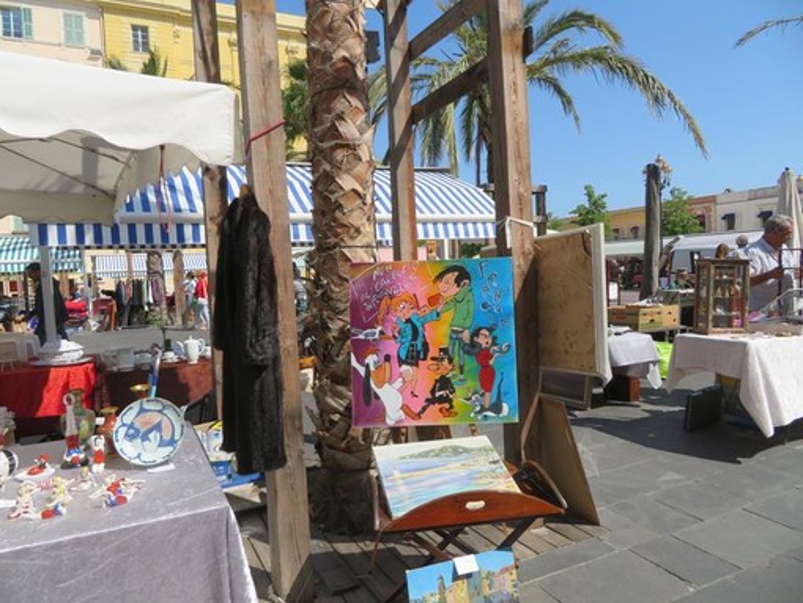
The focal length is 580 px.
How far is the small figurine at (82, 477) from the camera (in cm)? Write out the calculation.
Edges: (69, 483), (96, 483)
True size ≈ 10.4 cm
Apparent size = 96 - 69 = 27 px
Depth = focal length × true size / apparent size = 580 × 10.4 / 27 = 223.4 cm
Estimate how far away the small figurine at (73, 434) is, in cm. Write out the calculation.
Edges: (73, 393), (72, 467)
True size ≈ 32.9 cm
Apparent size = √((73 - 72)² + (467 - 393)²) = 74 px
Depth = focal length × true size / apparent size = 580 × 32.9 / 74 = 257.9 cm
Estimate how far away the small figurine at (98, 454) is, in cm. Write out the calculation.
Edges: (96, 434), (99, 473)
True size ≈ 16.4 cm
Apparent size = √((99 - 96)² + (473 - 434)²) = 39 px
Depth = focal length × true size / apparent size = 580 × 16.4 / 39 = 243.9 cm
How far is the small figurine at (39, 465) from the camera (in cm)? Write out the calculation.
Edges: (47, 455), (28, 476)
True size ≈ 11.9 cm
Apparent size = √((47 - 28)² + (476 - 455)²) = 28 px
Depth = focal length × true size / apparent size = 580 × 11.9 / 28 = 246.5 cm
